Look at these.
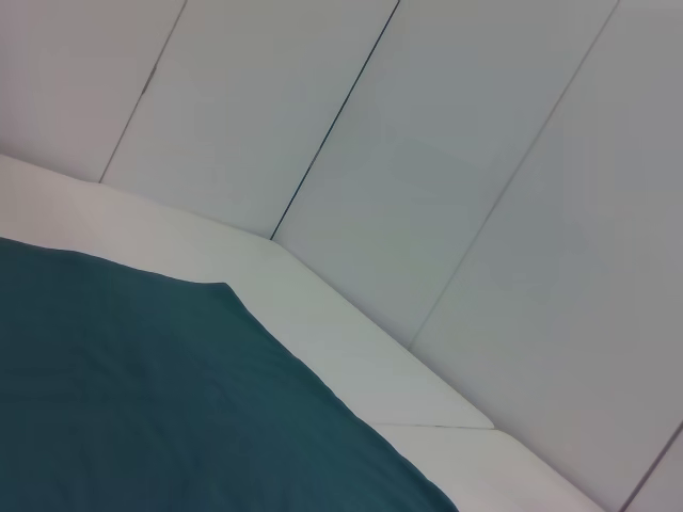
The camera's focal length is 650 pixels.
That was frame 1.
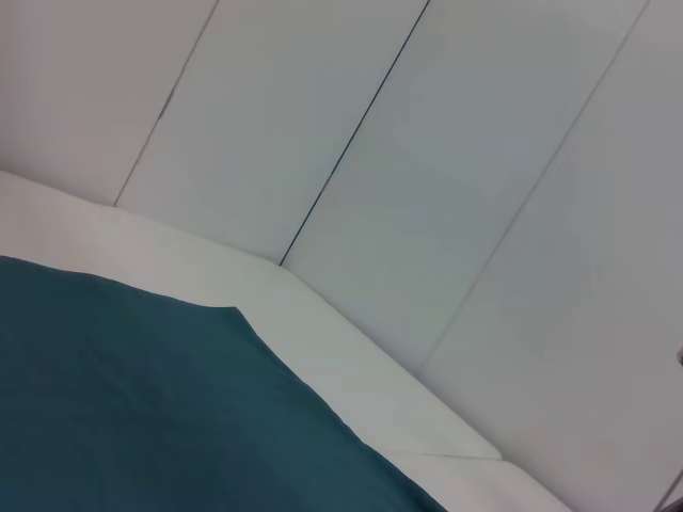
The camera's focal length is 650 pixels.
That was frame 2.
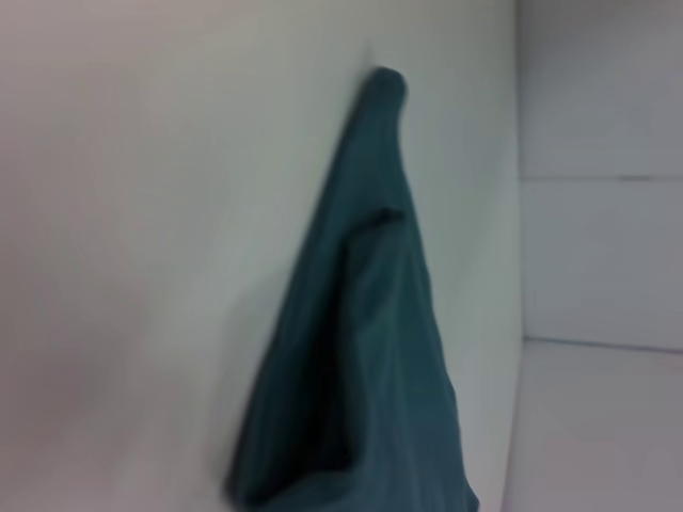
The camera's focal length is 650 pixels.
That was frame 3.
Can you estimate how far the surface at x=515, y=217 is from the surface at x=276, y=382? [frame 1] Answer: 50.9cm
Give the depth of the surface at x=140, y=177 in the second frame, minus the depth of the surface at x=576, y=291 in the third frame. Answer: -20.5cm
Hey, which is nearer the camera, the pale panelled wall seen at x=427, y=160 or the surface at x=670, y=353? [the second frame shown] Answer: the surface at x=670, y=353
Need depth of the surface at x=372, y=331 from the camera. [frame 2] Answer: 112.2cm
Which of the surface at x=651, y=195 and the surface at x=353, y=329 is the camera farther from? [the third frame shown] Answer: the surface at x=651, y=195
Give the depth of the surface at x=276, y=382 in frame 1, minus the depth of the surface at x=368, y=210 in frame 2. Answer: -54.1cm
